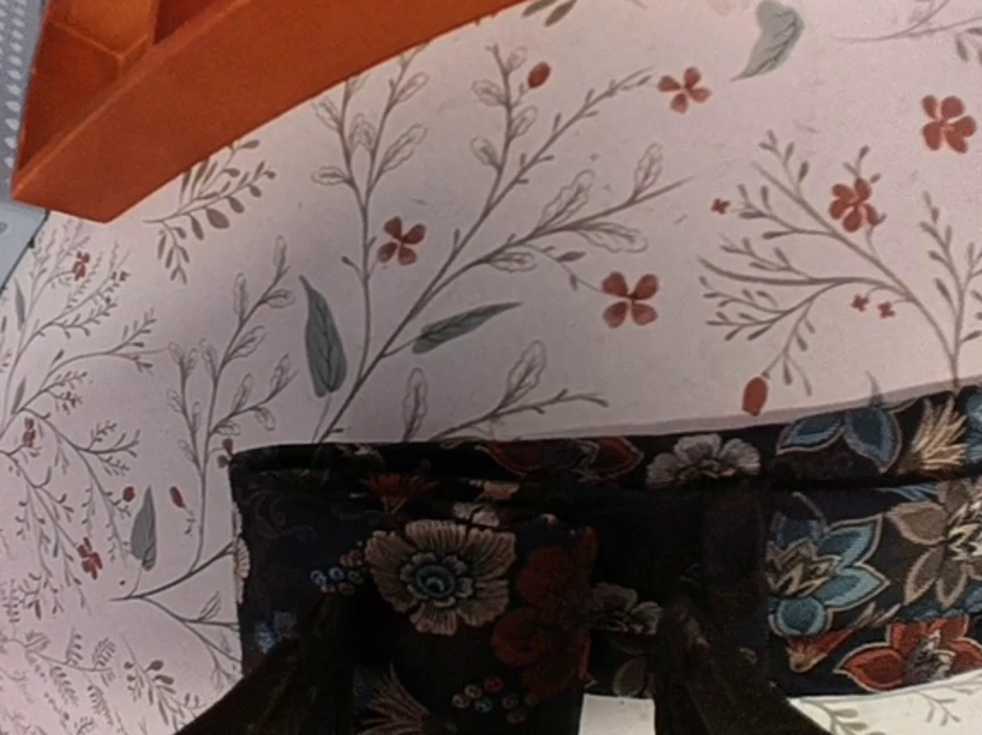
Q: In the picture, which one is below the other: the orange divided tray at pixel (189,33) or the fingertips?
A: the fingertips
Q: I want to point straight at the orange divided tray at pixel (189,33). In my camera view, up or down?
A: up
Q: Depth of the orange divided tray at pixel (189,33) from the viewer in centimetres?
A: 12.7
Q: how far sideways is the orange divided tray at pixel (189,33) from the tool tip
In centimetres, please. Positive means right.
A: -8.4
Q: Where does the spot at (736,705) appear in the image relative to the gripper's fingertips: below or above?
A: below
